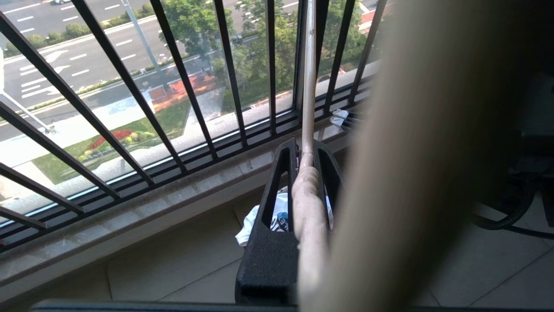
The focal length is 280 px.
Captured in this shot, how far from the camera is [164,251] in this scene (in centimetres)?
103.8

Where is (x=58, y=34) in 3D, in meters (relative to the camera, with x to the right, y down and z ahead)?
(-0.376, -0.212, 0.471)

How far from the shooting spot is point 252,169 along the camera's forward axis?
0.968 metres

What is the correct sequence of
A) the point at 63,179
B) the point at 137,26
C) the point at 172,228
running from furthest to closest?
the point at 172,228 → the point at 63,179 → the point at 137,26

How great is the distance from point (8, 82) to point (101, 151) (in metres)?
0.257

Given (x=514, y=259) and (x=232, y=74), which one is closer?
(x=232, y=74)

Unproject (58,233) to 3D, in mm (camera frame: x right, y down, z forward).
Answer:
(-667, 219, 836)

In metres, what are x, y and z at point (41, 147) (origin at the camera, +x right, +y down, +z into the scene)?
(-0.549, -0.030, 0.639)

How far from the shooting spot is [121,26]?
1.655 feet

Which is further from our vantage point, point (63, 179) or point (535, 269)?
point (535, 269)

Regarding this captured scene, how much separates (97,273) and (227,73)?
85.7 cm

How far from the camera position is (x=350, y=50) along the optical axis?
3.057 ft

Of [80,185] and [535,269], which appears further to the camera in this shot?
[535,269]

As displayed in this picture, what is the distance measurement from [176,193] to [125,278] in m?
0.390

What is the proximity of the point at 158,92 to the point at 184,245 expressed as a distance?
62.5 cm

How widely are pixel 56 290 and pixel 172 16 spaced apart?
3.335ft

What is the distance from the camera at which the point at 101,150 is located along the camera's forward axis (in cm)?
72.7

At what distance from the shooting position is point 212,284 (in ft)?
3.324

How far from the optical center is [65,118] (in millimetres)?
606

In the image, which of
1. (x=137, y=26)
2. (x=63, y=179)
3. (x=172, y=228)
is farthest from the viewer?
(x=172, y=228)

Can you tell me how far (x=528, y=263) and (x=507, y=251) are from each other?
0.270ft

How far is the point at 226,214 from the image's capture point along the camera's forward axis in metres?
1.104

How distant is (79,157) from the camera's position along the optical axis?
707mm
